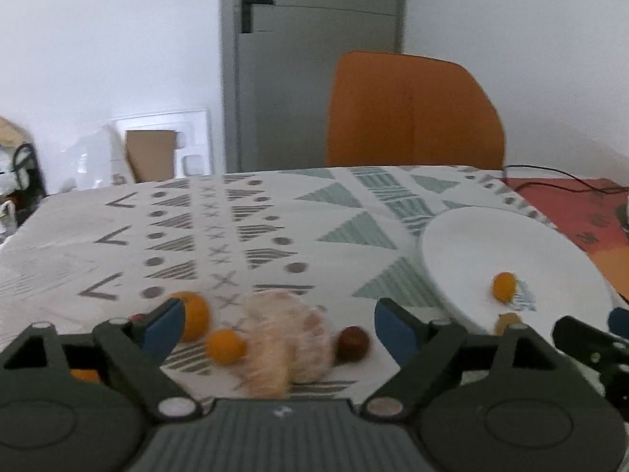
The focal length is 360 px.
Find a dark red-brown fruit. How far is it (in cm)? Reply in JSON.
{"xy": [353, 343], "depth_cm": 22.9}
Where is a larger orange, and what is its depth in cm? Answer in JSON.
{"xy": [196, 315], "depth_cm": 24.1}
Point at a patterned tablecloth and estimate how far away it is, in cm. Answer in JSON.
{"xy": [190, 235], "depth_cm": 36.5}
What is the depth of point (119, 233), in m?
0.367
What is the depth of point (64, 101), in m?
1.424
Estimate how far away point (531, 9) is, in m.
0.751
